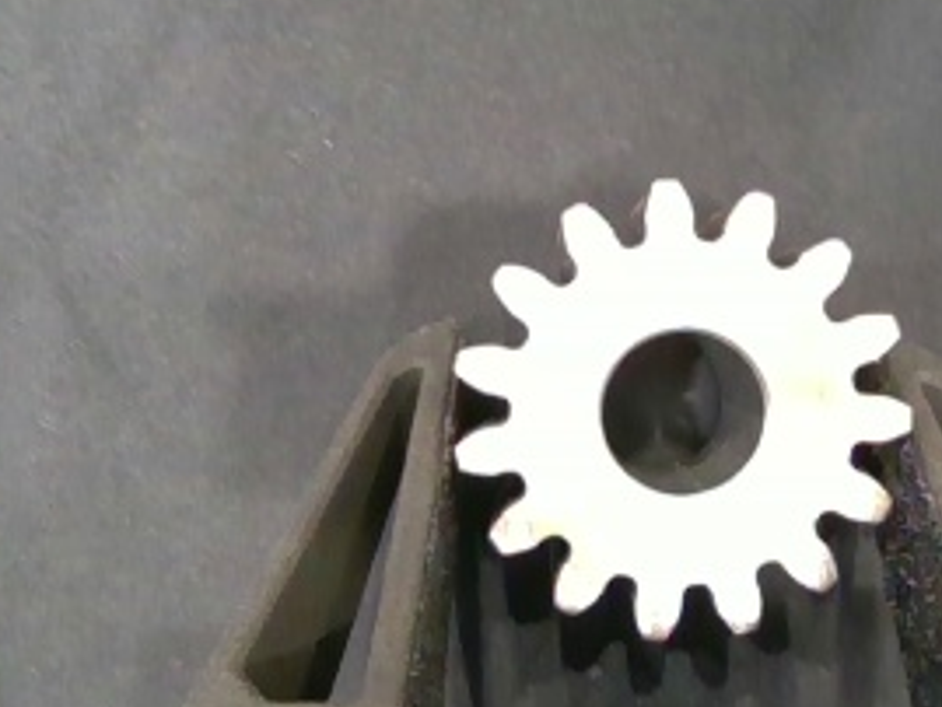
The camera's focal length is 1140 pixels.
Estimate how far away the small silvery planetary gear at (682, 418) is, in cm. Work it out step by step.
Actual size ~ 3.9 cm
Endpoints: (682, 190), (682, 600)
Size in the image = 600 - 190 = 410 px
Depth = focal length * actual size / size in the image = 1140 * 3.9 / 410 = 10.8 cm
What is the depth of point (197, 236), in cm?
12.5
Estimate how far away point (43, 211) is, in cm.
12.4
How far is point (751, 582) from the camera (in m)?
0.109
